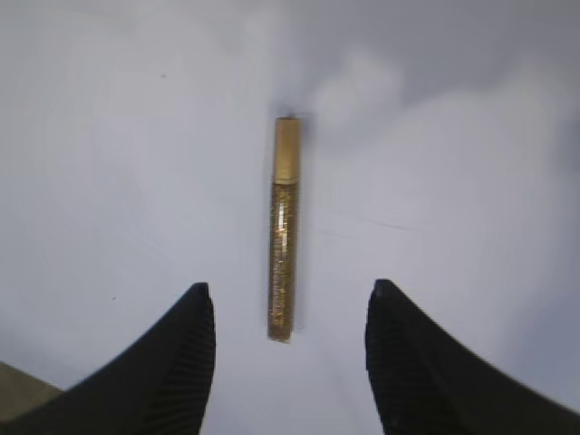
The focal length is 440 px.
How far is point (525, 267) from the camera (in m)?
0.219
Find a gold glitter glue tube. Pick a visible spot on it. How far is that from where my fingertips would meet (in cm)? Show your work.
Where the fingertips would meet: at (287, 293), depth ~ 12.1 cm
Gold glitter glue tube: at (286, 153), depth ~ 22.1 cm
Ahead = object depth - fingertip depth = 22.1 - 12.1 = 10.0 cm
Right of the fingertips ~ -0.1 cm
Down from the fingertips ~ -4.9 cm
Total distance = sqrt(ahead**2 + right**2 + down**2) = sqrt(10.0**2 + (-0.1)**2 + (-4.9)**2) = 11.1 cm
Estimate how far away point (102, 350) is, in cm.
31.4
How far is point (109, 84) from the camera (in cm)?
24.8
